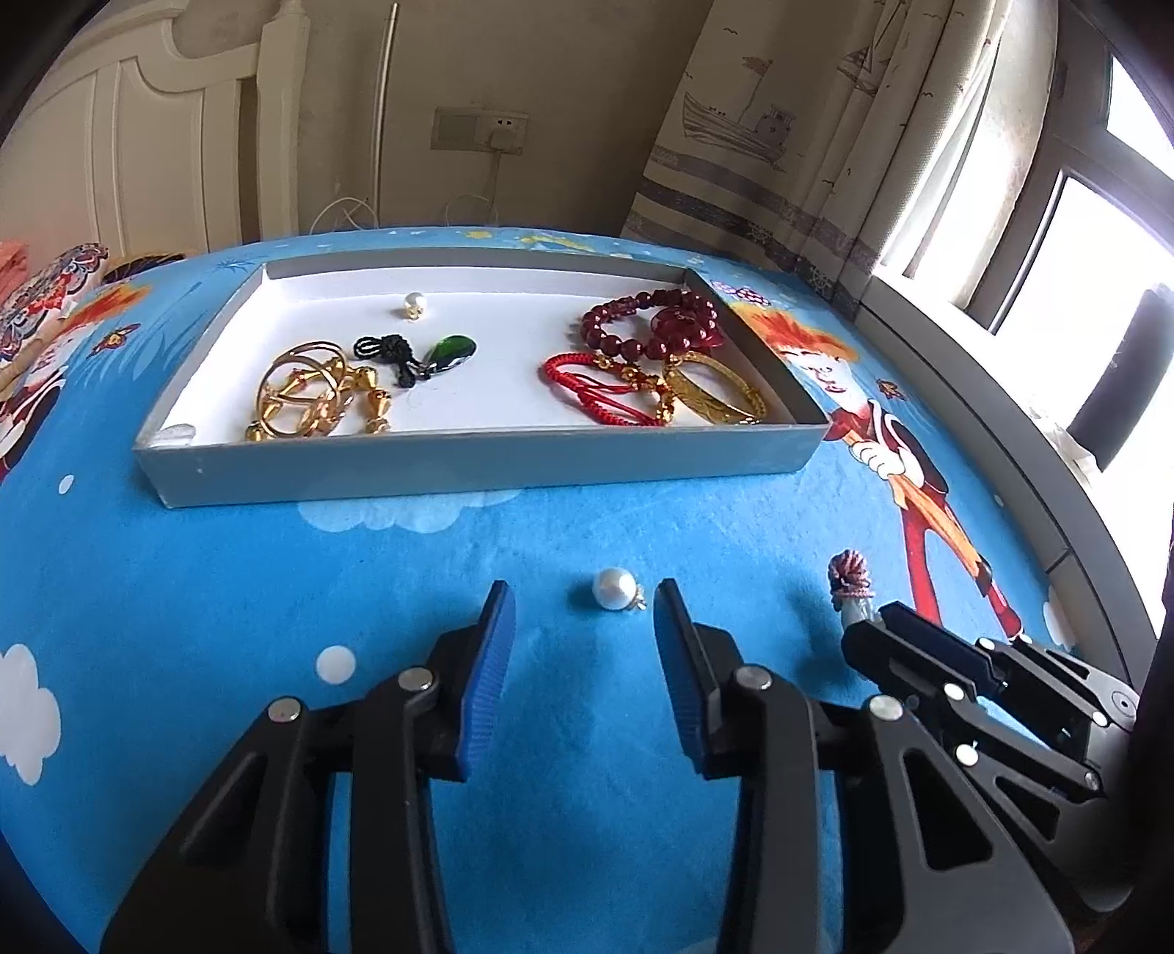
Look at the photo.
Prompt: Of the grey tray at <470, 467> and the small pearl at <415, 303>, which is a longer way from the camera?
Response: The small pearl

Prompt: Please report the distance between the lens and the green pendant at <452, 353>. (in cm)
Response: 20.8 cm

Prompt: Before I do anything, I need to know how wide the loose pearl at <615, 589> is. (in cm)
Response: 1.5 cm

